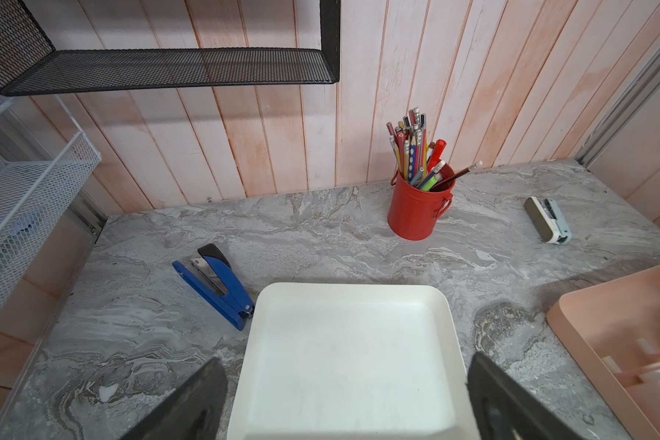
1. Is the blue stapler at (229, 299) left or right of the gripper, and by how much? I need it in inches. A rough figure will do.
left 7 inches
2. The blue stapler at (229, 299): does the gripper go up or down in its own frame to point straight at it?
down
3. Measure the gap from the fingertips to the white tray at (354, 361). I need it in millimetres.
260 millimetres
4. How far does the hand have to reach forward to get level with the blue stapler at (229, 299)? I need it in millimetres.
206 millimetres
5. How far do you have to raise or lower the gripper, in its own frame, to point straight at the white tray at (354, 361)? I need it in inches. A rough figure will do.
down 8 inches
